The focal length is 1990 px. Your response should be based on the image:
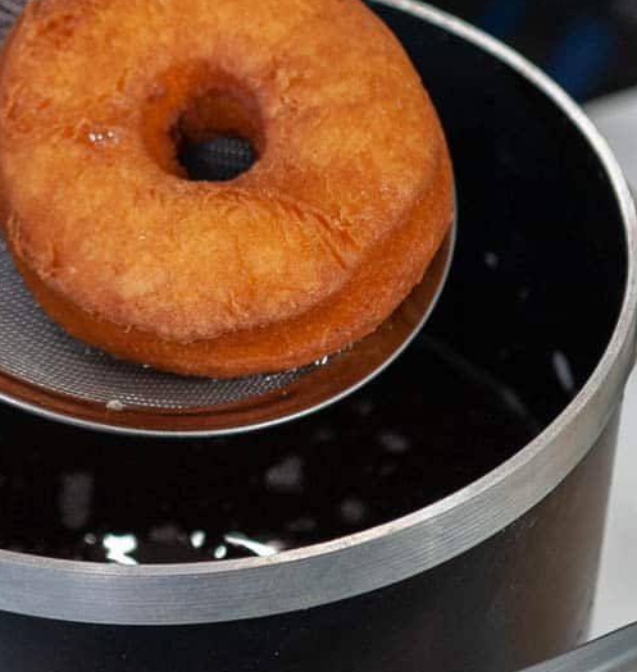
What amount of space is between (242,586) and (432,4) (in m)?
0.62

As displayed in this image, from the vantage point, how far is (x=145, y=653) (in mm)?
440

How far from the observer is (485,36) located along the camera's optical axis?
1.91 ft

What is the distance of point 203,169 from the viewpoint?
613 mm

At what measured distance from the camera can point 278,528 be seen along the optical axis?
0.58 meters

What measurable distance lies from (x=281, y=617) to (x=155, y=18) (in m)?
0.18

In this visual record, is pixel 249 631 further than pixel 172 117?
No

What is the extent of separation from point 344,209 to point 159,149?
7 centimetres

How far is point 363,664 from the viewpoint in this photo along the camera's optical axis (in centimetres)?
47

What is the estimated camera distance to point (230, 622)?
0.44 meters

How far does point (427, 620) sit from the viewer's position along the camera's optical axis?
47 centimetres

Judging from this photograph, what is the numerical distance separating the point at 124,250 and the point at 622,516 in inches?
12.2

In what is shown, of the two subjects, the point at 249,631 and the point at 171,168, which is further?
the point at 171,168

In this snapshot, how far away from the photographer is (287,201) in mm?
520

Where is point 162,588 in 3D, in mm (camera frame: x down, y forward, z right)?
(53, 420, -33)

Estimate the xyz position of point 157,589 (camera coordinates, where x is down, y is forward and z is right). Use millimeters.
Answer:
(53, 421, -34)

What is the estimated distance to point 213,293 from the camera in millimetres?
512

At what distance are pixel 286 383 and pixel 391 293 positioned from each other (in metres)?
0.04

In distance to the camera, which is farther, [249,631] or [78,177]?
[78,177]

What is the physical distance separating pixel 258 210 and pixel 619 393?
0.10m

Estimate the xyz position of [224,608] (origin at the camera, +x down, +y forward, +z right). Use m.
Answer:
(0.06, 0.43, -0.02)
